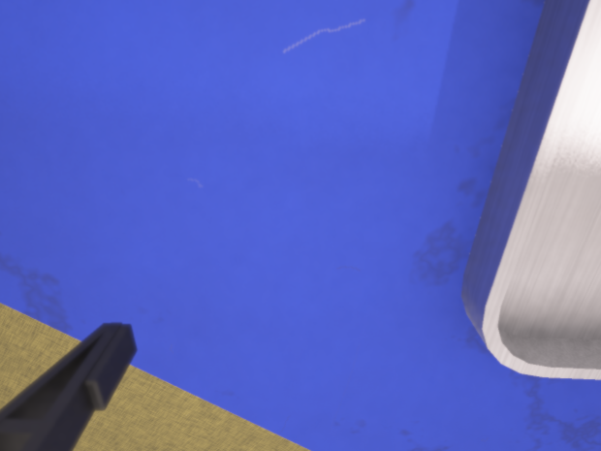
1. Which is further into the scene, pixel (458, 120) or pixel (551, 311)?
pixel (551, 311)
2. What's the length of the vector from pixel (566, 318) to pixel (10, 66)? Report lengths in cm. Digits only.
21.2
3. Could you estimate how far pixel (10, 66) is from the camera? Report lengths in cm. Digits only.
11.3
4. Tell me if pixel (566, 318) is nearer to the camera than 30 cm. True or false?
true
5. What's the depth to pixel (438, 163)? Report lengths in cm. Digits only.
12.7
